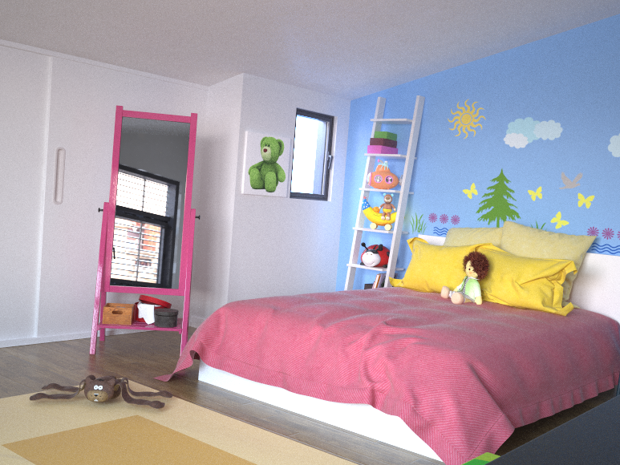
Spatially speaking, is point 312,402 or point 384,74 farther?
point 384,74

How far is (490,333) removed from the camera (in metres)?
3.29

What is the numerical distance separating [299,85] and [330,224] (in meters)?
1.16

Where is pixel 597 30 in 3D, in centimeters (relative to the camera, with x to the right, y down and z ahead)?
(187, -131, 454)

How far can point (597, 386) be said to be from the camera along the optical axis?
151 inches

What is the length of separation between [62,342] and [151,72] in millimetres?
1846

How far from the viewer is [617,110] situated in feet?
14.6

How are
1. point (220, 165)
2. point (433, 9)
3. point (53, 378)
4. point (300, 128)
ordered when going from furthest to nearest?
point (300, 128)
point (220, 165)
point (433, 9)
point (53, 378)

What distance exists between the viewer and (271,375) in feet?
11.0

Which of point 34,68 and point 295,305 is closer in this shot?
point 295,305

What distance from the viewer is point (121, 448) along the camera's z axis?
2739 mm

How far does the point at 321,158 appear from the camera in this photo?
18.9 feet

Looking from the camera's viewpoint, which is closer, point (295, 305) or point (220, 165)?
point (295, 305)

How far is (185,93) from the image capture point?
5.07 meters

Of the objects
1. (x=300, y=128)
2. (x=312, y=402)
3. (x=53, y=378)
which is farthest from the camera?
(x=300, y=128)

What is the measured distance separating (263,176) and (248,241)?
0.48 m

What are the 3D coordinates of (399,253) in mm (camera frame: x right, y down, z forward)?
(704, 166, 5531)

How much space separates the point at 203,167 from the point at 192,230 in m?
0.92

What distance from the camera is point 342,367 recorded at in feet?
10.2

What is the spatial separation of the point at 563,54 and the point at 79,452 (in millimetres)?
3824

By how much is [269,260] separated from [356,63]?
1.56m

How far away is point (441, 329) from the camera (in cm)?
321

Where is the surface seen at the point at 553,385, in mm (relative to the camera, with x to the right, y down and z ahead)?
(1168, 734, 3352)
